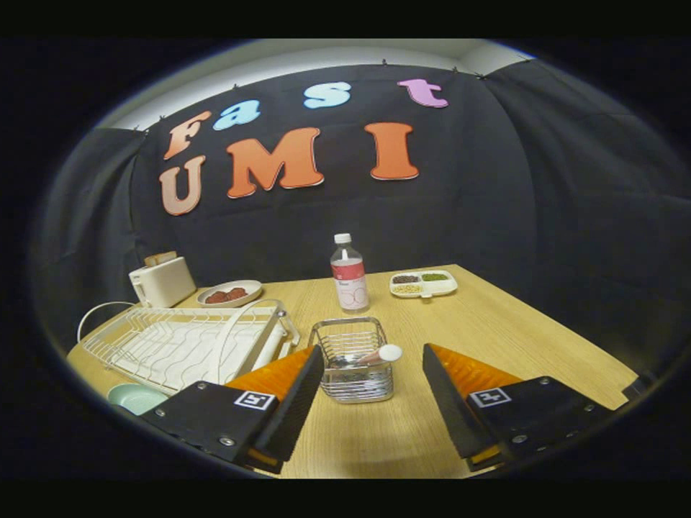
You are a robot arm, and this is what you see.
(1) Can you tell if the white toaster seen at x=162, y=281 is closer to the camera than the spot at x=343, y=138? Yes or no?
Solution: Yes.
(2) Can you tell if the wooden table seen at x=510, y=338 is closer to the camera than the spot at x=190, y=178? Yes or no?
Solution: Yes.
(3) Can you tell if the spot at x=302, y=143 is closer to the camera than the spot at x=296, y=315? Yes or no?
Solution: No.
(4) Can you tell if the spot at x=399, y=334 is closer to the camera than the spot at x=345, y=124? Yes or no?
Solution: Yes.
(5) Guess how far the spot at x=319, y=285 is from the lens. Report lengths in m. Number only.
Solution: 0.662
(6) Using depth, how far is the spot at x=190, y=178 from the wooden table seen at x=510, y=338, in m? Number only.
Solution: 1.106
(7) Please estimate how far the white toaster seen at x=162, y=281 lies from the spot at x=345, y=124. Report lengths in m. Number only.
Solution: 0.790
